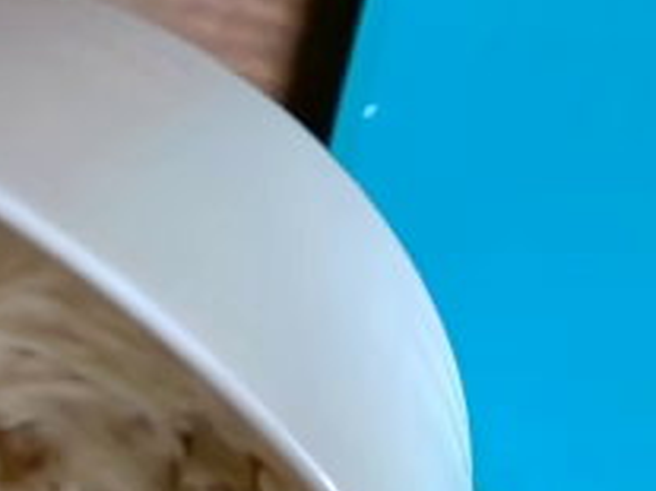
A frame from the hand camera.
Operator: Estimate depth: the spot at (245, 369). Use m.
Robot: 0.075 m
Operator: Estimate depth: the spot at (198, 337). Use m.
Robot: 0.074 m
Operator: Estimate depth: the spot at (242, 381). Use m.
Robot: 0.075 m
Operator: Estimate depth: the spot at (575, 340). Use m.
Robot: 0.276 m
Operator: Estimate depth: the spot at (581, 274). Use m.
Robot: 0.268 m
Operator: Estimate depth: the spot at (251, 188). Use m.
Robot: 0.092 m
